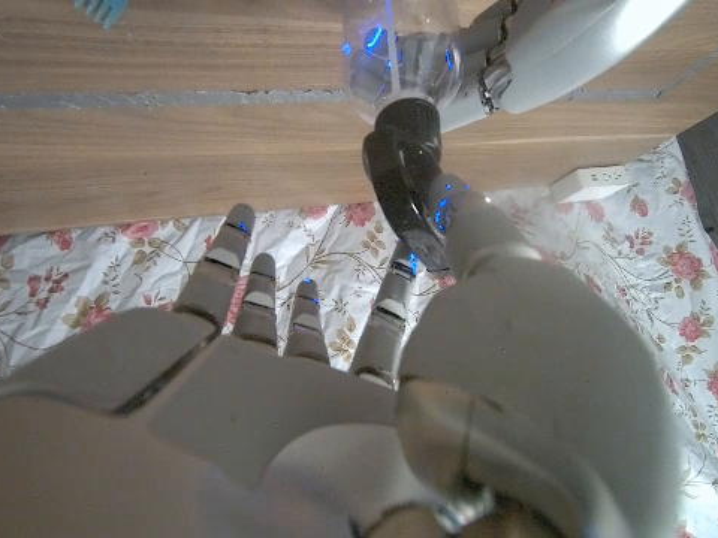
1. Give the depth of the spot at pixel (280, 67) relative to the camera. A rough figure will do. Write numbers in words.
thirty-two centimetres
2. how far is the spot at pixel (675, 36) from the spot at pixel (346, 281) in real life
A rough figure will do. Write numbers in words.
fifty-one centimetres
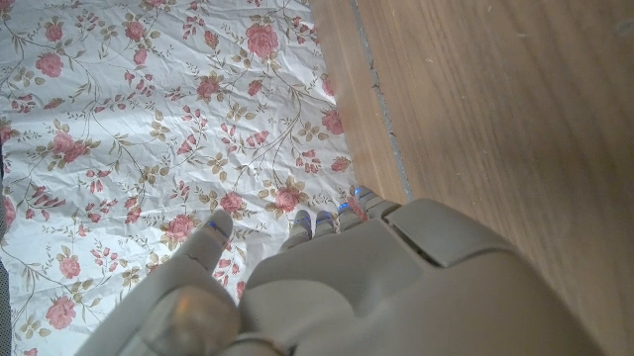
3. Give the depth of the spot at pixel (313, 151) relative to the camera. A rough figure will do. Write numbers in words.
fifty-two centimetres
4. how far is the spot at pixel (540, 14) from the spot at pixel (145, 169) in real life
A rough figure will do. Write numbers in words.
sixty-five centimetres
